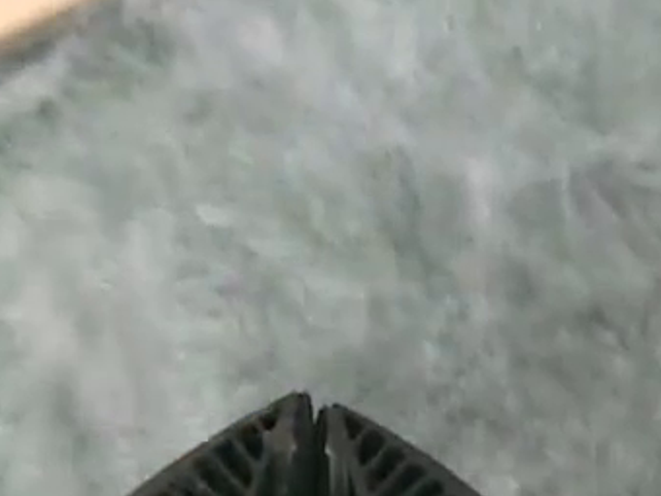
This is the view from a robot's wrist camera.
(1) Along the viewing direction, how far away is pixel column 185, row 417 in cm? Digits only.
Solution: 14.7
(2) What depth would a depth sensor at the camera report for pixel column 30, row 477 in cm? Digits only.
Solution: 14.2
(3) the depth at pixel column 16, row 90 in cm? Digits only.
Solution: 15.2
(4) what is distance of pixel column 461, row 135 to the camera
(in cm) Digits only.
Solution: 16.6
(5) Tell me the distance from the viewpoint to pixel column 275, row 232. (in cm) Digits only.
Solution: 15.6
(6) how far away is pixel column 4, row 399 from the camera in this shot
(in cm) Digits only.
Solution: 14.3
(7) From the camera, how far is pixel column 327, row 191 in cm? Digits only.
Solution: 15.9
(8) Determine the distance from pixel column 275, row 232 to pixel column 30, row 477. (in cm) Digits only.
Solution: 5.6
